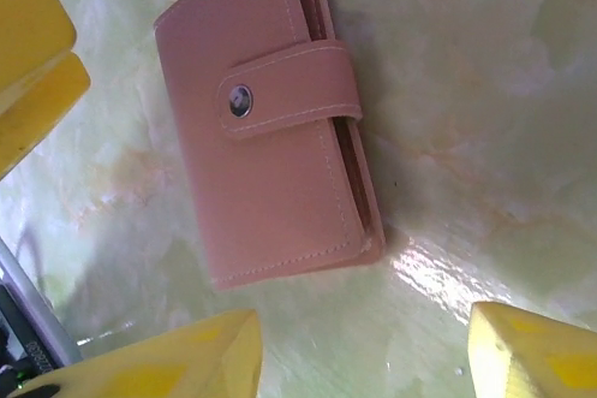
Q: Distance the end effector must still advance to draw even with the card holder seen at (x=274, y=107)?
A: Roughly 0.058 meters.
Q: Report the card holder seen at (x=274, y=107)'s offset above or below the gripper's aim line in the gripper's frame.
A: Move 0.025 meters up.
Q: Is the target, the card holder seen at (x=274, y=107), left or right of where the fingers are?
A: Easy: left.
